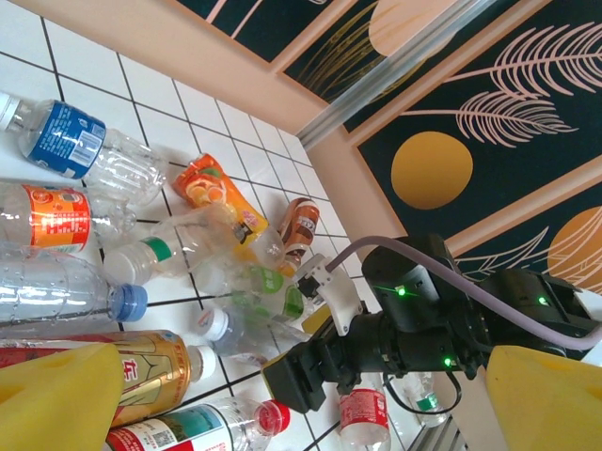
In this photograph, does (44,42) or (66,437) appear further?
(44,42)

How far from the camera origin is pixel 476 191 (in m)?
0.784

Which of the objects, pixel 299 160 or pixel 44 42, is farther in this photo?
pixel 299 160

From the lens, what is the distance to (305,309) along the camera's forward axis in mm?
494

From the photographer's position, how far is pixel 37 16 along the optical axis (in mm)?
460

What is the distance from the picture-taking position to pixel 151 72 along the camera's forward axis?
1.950 feet

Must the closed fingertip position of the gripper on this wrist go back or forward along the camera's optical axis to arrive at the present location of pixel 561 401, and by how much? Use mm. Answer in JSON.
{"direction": "back", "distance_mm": 25}

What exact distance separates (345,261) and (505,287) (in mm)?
478

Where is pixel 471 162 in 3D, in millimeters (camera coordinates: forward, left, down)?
(791, -369, -140)

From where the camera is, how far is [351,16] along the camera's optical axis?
0.704 meters

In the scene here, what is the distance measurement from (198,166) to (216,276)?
0.459 ft

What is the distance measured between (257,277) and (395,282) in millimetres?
225

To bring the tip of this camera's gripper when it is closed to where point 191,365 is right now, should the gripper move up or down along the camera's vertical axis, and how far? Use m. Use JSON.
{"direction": "down", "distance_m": 0.082}

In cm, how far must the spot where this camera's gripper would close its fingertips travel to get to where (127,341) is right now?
21.8

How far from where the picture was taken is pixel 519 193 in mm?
741

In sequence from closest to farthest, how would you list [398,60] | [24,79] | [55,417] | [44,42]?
1. [55,417]
2. [24,79]
3. [44,42]
4. [398,60]

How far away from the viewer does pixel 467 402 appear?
2.523 ft

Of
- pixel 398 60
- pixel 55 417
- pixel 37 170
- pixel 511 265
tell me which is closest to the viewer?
pixel 55 417

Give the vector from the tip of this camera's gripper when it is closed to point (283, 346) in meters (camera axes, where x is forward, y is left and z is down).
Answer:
(0.383, 0.021, 0.118)

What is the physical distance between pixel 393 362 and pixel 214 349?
189 mm

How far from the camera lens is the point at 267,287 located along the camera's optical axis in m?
0.465

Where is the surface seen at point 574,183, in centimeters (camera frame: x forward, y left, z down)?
(69.3, -51.8, -8.3)

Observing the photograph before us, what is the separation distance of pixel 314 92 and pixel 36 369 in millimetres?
861

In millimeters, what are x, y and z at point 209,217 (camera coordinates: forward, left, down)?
(473, 114, -13)

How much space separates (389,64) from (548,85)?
1.078ft

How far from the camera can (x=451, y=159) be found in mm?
813

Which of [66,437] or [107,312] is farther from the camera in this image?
[107,312]
